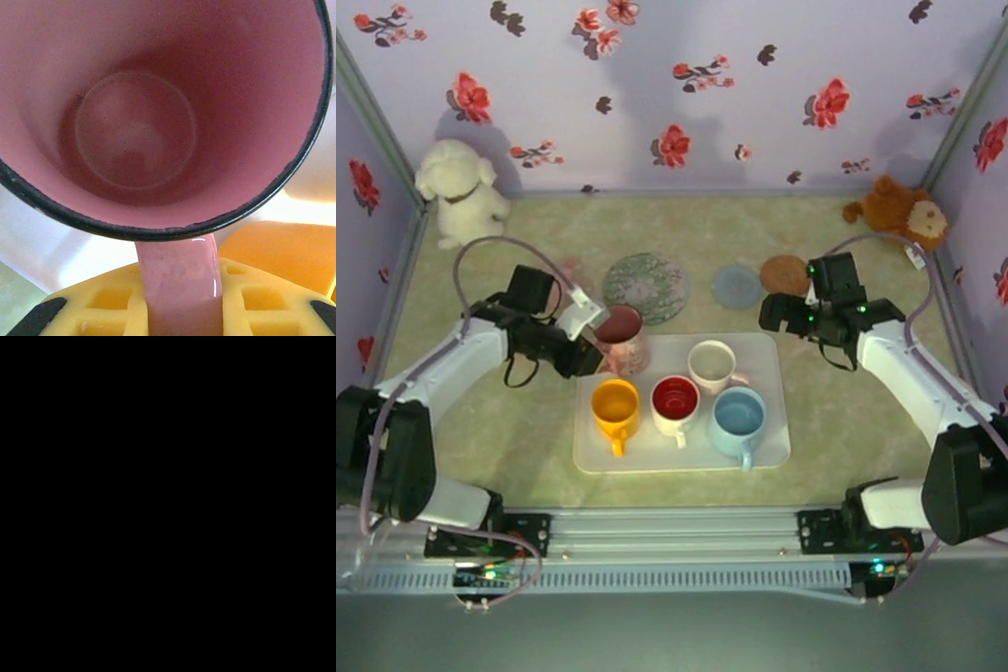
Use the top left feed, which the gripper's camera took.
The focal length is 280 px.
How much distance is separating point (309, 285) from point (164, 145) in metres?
0.089

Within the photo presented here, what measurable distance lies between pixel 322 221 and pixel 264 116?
165 millimetres

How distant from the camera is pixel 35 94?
0.296 ft

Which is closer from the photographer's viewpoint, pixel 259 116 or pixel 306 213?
pixel 259 116

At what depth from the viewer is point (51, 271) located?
0.511 feet

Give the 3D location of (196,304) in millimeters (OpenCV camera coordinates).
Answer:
(7, 33, 67)

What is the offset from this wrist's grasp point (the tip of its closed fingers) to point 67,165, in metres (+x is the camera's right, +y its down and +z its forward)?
(-0.046, -0.031, 0.015)

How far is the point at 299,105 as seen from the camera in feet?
0.228

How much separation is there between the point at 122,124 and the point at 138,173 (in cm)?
2.6

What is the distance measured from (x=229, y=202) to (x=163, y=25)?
0.246 ft

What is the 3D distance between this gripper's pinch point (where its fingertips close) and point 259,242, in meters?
0.065

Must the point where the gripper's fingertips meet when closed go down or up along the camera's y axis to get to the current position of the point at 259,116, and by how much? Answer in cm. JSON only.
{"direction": "up", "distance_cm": 4.6}

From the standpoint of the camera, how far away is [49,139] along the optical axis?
0.100m

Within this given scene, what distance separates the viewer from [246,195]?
0.210 feet

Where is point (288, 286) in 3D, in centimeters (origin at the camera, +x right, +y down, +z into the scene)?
(3.0, 3.0, 6.7)

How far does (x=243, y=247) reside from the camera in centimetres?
15.2

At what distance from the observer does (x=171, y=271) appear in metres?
0.068

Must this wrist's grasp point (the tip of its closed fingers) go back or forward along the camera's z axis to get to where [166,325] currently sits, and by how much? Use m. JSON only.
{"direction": "back", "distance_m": 0.029}

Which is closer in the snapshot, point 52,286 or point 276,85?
point 276,85

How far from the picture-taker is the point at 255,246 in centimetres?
14.3

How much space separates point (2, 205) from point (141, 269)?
11.9 centimetres

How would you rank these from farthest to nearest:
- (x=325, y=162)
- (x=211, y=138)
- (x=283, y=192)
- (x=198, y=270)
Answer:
(x=283, y=192) → (x=325, y=162) → (x=211, y=138) → (x=198, y=270)

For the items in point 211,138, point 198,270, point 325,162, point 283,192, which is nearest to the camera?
point 198,270

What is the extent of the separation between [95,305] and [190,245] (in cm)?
2.6

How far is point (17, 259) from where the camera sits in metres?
0.151

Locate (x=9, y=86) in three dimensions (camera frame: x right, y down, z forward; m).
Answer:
(-0.042, -0.021, 0.074)

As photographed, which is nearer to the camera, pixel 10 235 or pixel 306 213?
pixel 10 235
